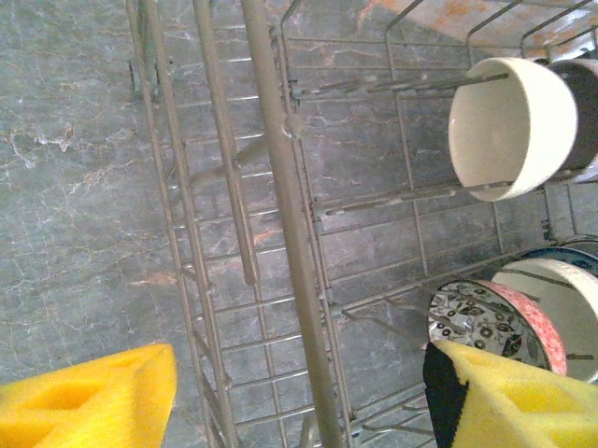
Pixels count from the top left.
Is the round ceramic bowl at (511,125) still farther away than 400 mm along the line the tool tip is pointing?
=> No
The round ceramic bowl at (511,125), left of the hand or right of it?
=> right
